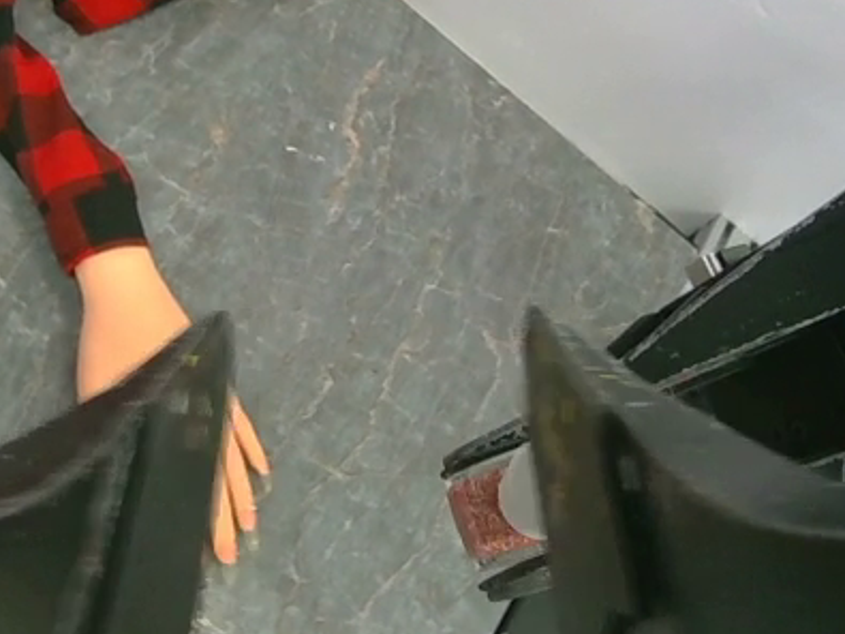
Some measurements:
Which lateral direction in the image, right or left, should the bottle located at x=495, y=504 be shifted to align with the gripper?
left
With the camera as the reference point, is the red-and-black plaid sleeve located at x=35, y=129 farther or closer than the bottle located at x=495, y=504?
farther
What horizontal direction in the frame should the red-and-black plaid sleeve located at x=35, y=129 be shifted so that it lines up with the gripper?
right
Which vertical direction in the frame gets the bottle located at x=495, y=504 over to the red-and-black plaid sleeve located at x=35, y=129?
up
